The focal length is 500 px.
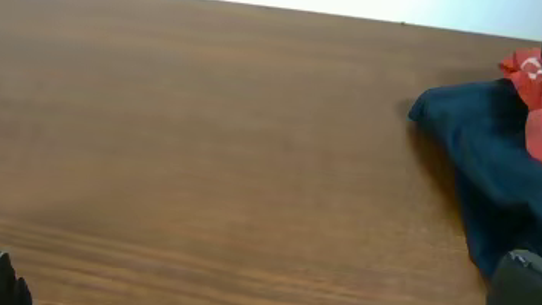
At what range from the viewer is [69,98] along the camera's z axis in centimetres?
41.8

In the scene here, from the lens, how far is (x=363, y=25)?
587mm

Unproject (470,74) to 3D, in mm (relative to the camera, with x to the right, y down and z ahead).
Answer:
(205, -80, 516)

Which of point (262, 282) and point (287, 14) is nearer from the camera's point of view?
point (262, 282)

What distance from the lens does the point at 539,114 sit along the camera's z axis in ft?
1.109

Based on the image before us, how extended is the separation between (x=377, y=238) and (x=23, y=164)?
0.253 m

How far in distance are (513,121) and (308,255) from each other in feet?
0.621

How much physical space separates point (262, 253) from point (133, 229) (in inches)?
3.28

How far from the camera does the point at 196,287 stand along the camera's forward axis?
11.23 inches

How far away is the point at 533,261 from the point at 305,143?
0.314 meters

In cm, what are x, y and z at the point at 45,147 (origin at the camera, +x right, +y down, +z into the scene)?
(-17.0, -0.3, 36.8)

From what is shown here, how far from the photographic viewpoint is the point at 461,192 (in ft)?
1.163

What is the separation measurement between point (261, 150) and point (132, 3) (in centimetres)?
30.0

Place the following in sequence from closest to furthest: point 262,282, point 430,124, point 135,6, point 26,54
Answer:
point 262,282 < point 430,124 < point 26,54 < point 135,6

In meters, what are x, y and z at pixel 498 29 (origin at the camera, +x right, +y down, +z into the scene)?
(0.268, -0.145, 0.593)

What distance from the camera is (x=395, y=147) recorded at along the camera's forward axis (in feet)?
1.339

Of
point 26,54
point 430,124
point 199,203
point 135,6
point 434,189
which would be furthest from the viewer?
point 135,6

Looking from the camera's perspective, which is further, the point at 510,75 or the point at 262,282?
the point at 510,75

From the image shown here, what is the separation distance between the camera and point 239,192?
35.0cm

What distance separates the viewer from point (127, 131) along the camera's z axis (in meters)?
0.392

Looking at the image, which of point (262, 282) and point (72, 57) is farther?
point (72, 57)

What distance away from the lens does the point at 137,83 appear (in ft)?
1.467

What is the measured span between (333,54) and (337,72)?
0.121 feet
